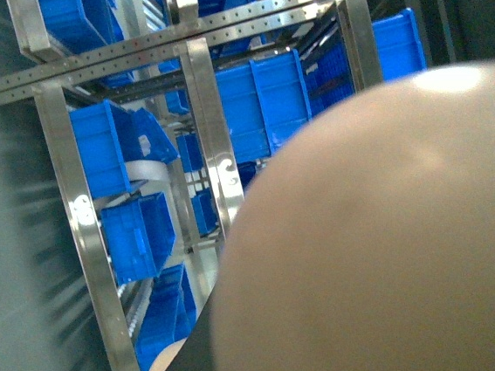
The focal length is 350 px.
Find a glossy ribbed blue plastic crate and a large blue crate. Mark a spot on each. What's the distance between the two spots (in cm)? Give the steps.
Glossy ribbed blue plastic crate: pixel (113, 135), depth: about 123.6 cm
Large blue crate: pixel (137, 226), depth: about 137.1 cm
Gap across the image: about 34.4 cm
Depth gap = 137.1 - 123.6 = 13.5 cm
Straight-line distance = sqrt(gap across the image^2 + depth gap^2) = sqrt(34.4^2 + 13.5^2) = 37.0 cm
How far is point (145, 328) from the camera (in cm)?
158.3
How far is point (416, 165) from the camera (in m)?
0.05
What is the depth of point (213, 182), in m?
1.19
